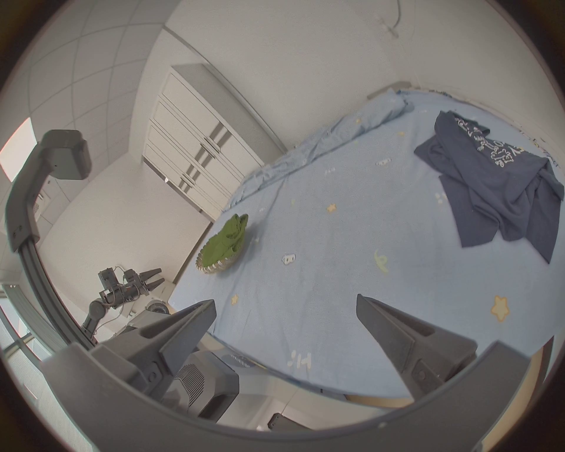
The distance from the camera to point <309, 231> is 0.45 meters.
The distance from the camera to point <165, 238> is 2.41 meters.
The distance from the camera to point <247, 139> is 1.45 meters.
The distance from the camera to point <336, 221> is 0.40 meters.
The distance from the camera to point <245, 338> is 0.33 meters.
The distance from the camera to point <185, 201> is 2.65 meters.
